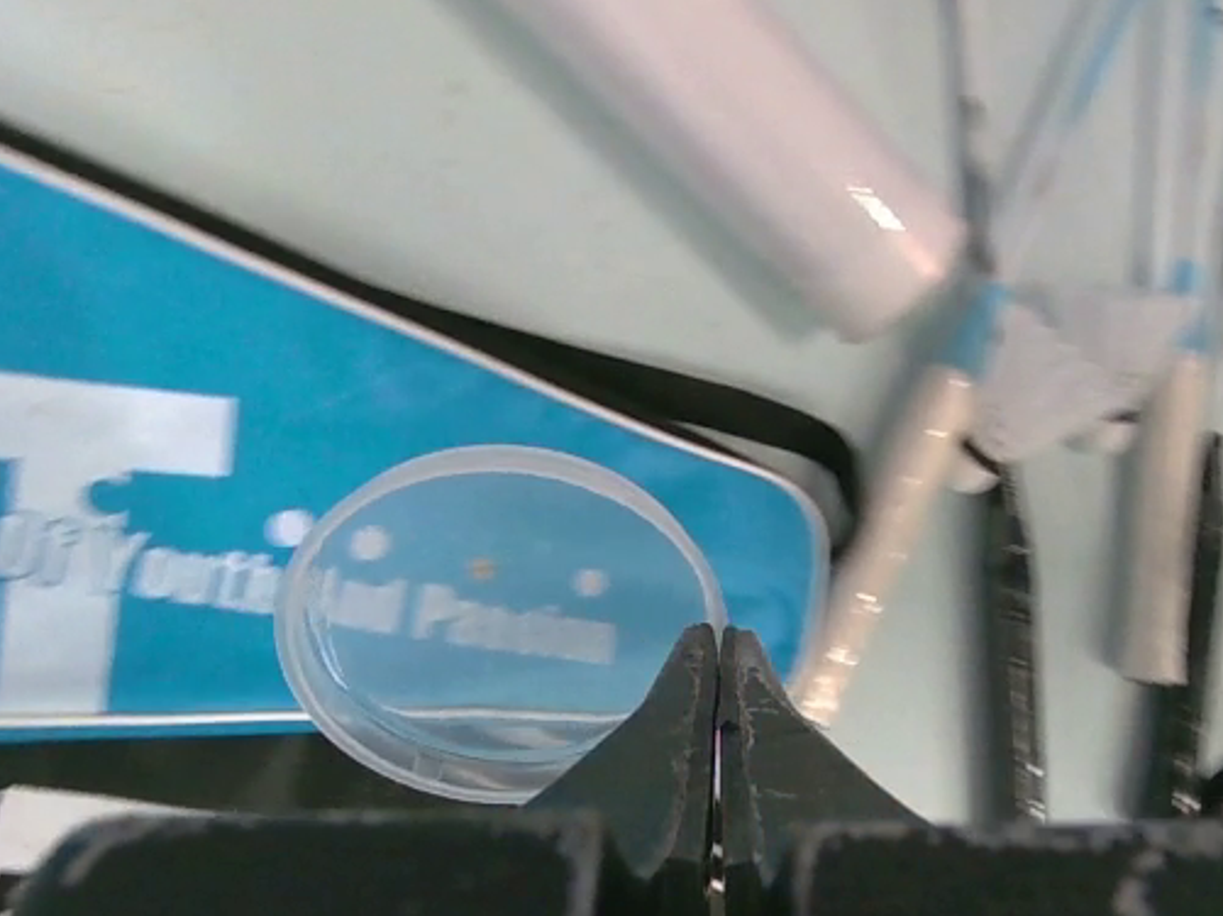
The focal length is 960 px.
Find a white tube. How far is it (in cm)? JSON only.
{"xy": [660, 30], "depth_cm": 31.7}
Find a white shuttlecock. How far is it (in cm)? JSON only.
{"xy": [1067, 377], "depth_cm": 40.8}
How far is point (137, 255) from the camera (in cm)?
28.0
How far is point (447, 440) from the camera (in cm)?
32.3
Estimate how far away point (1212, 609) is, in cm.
48.3
